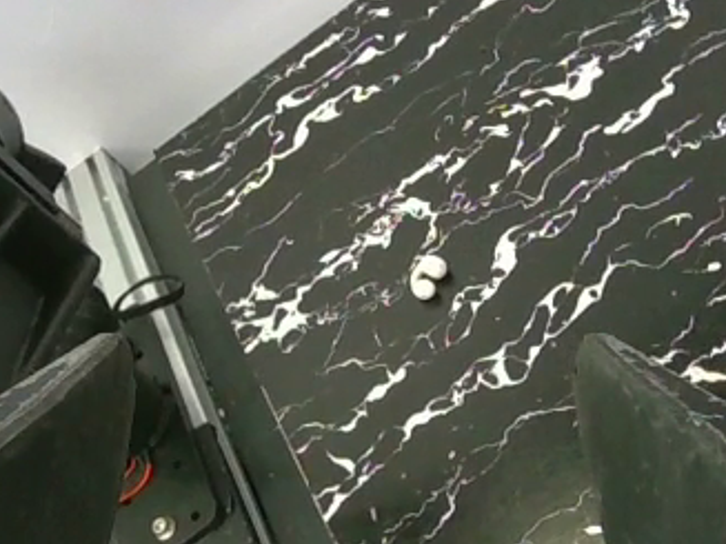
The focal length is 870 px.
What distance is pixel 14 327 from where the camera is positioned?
190 millimetres

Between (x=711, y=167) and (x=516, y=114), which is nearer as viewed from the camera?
(x=711, y=167)

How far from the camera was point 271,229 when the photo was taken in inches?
25.30

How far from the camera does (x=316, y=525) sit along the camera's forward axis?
1.649 feet

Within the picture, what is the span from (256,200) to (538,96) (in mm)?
225

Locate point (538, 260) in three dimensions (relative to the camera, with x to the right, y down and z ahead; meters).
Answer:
(0.106, -0.007, 0.526)

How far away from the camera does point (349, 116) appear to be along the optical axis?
2.197 ft

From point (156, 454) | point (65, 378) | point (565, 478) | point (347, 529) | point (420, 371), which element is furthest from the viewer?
point (156, 454)

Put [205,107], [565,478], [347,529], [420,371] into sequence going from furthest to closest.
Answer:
[205,107] > [420,371] > [347,529] > [565,478]

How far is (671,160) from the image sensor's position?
520 millimetres

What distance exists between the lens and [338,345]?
22.01 inches

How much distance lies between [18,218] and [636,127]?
1.412 ft

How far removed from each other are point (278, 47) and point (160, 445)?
1.223 ft

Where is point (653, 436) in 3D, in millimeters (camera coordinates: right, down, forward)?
(36, 20, 109)

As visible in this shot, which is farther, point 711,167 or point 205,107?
point 205,107

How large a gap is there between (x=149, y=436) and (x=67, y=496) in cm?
46.0

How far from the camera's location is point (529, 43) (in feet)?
2.06

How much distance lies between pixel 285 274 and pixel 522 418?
21.1 centimetres

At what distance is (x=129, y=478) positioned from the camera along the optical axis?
1.833 feet

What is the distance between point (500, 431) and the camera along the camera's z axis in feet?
1.57

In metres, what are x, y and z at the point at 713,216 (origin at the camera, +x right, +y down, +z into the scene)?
(0.198, -0.031, 0.489)

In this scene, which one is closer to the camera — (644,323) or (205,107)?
(644,323)

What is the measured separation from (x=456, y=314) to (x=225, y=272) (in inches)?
7.60
